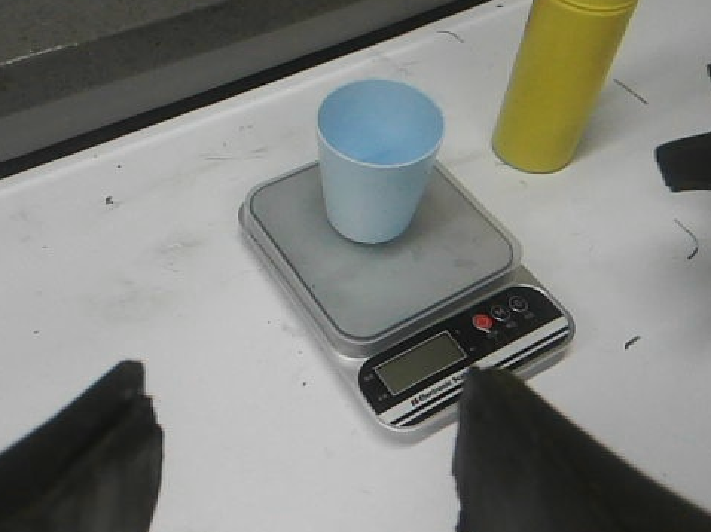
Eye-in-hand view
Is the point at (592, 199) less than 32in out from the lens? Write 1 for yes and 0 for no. 1
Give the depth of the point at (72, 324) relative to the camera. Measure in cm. 46.2
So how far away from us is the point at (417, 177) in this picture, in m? 0.418
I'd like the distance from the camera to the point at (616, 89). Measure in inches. 25.5
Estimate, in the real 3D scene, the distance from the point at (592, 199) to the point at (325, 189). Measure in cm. 22.8
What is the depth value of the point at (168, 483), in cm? 40.3
